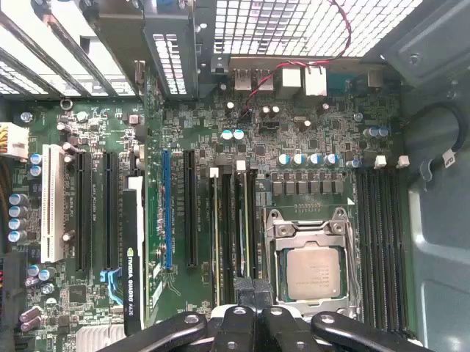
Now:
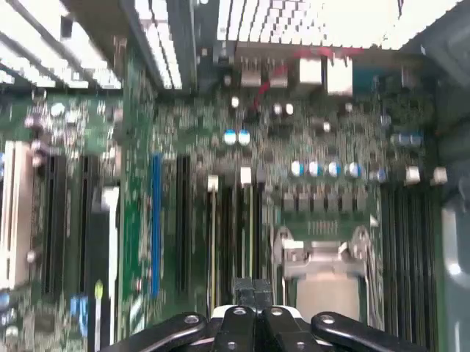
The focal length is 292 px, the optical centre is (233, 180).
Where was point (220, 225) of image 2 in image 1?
[221, 207]
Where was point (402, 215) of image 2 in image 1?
[374, 196]
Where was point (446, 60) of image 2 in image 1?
[401, 66]
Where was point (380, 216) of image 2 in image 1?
[356, 197]
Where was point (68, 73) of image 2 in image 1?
[89, 84]
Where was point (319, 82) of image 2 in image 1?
[299, 86]
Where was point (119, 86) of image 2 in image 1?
[133, 94]
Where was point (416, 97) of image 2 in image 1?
[383, 96]
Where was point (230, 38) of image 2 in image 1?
[224, 51]
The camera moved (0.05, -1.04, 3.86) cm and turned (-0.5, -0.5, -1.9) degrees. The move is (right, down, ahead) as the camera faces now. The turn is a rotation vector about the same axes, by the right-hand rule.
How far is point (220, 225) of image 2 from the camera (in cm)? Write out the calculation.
Match in image 1: (221, 207)
Lens distortion: small
Without the rotation = (221, 207) rotated by (0.5, 0.5, 1.9) degrees = (223, 204)
Shift in y = 204 - 225 = -21 px
Pixels from centre = 204 - 180 = 24 px
Depth = (focal length × move down - pixels from centre × move ahead) / shift = (292 × (-1.04) - 24 × 3.86) / (-21) = (-303.68 - 92.64) / (-21) = -396.32 / (-21) = 18.9 cm
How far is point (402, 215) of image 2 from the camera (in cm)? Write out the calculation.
Match in image 1: (374, 196)
Lens distortion: small
Without the rotation = (374, 196) rotated by (0.5, 0.5, 1.9) degrees = (377, 198)
Shift in x = 377 - 402 = -25 px
Pixels from centre = 377 - 233 = 144 px
Depth = (focal length × move right - pixels from centre × move ahead) / shift = (292 × 0.05 - 144 × 3.86) / (-25) = (14.6 - 555.84) / (-25) = -541.24 / (-25) = 21.6 cm
